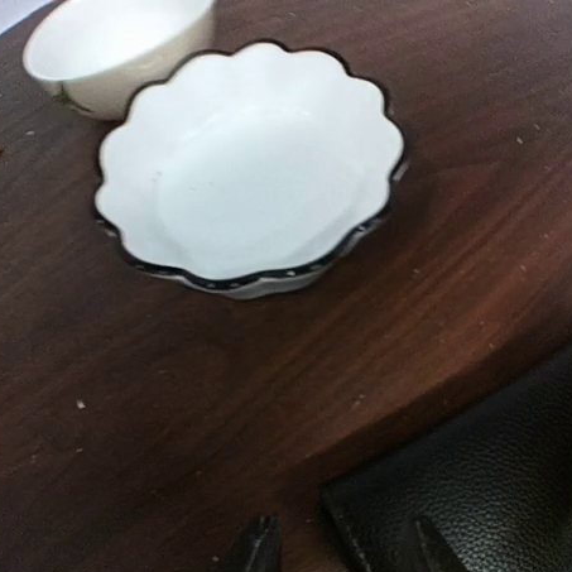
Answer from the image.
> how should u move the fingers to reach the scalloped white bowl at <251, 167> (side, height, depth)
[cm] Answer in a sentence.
In the tool frame, the scalloped white bowl at <251, 167> is offset from the fingertips by 4.5 cm to the left, 7.1 cm up and 15.1 cm forward.
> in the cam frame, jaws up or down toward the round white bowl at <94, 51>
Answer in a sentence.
For pointing at the round white bowl at <94, 51>, the required shift in the wrist image is up.
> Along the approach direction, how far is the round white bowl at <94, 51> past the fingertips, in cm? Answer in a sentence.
In the gripper's forward direction, the gap from the tips to the round white bowl at <94, 51> measures 19.3 cm.
